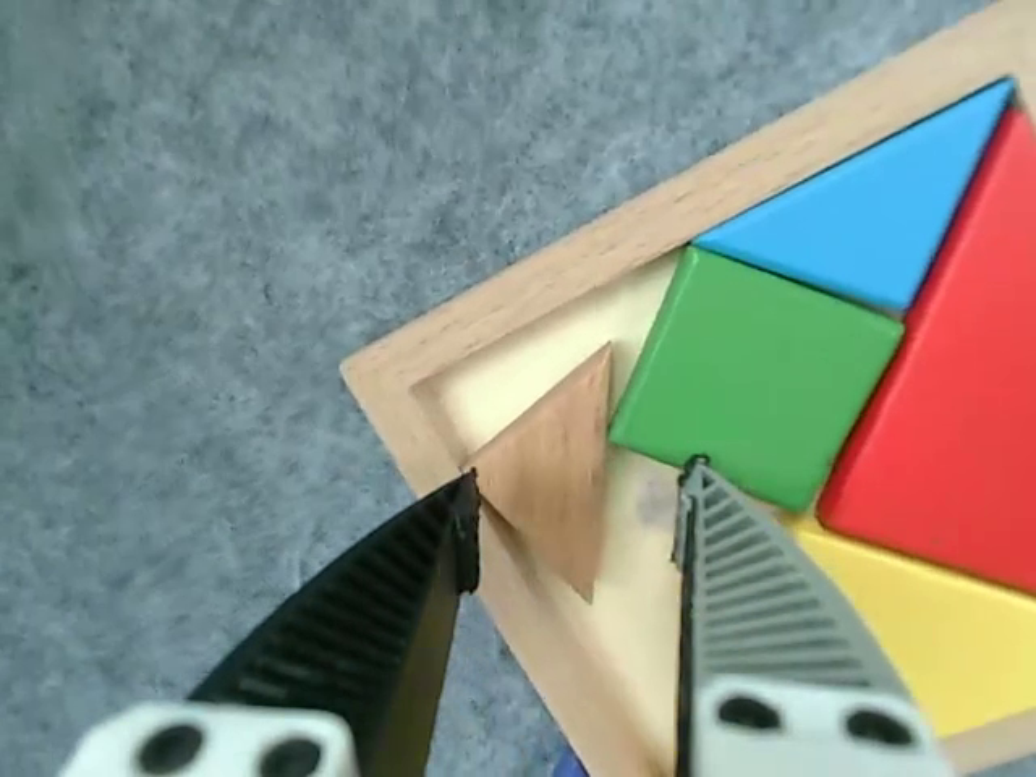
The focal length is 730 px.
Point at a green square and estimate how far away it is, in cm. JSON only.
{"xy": [753, 381], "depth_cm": 11.9}
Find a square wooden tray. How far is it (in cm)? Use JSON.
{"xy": [534, 284], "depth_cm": 12.3}
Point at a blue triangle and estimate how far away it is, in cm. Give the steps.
Location: (883, 201)
Opposite edges: (851, 157), (917, 285)
Span in pixels = √((917 − 851)² + (285 − 157)²) = 144 px
Real span ≈ 2.2 cm
Depth = focal length × real span / span in pixels = 730 × 2.2 / 144 = 11.2 cm
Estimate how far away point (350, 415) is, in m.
0.142
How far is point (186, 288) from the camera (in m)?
0.140
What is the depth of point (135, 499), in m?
0.155
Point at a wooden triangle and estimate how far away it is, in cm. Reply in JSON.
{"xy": [551, 476], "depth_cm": 12.8}
